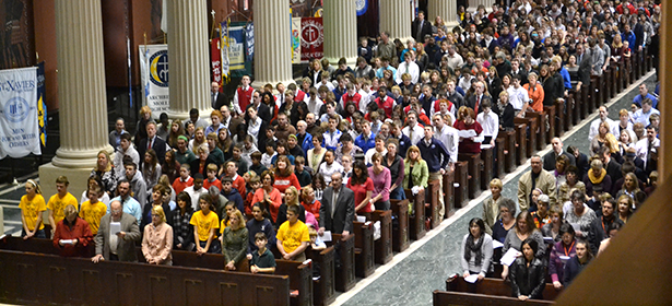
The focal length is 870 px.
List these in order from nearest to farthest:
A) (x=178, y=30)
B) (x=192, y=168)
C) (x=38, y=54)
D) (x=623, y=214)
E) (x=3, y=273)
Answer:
(x=623, y=214) < (x=3, y=273) < (x=192, y=168) < (x=178, y=30) < (x=38, y=54)

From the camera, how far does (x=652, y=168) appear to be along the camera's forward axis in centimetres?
1315

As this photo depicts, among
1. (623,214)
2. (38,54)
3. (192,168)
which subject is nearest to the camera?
(623,214)

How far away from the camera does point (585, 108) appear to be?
74.2 feet

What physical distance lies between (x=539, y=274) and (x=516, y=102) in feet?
33.1

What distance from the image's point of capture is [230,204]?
1087 cm

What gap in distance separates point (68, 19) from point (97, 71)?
3.45 feet

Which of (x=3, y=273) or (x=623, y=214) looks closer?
(x=623, y=214)

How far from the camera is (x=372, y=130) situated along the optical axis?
15.5 m

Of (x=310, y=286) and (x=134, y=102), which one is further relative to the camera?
(x=134, y=102)

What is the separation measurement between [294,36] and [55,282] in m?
15.3

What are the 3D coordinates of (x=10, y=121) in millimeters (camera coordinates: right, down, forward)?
(-6485, -620, 17250)

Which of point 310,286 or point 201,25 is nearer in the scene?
point 310,286

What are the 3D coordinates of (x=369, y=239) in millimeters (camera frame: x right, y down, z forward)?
(496, 1272, 12680)

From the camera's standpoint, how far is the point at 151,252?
11062 mm

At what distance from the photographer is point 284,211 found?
11.4m

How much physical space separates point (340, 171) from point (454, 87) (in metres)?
5.03

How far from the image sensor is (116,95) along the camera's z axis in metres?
24.0

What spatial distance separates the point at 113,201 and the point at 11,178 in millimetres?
8713

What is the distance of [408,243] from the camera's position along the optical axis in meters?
14.1

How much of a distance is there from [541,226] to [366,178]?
2.85 meters

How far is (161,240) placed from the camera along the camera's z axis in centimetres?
1098

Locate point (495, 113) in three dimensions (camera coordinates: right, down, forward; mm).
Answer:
(3269, -817, 17750)
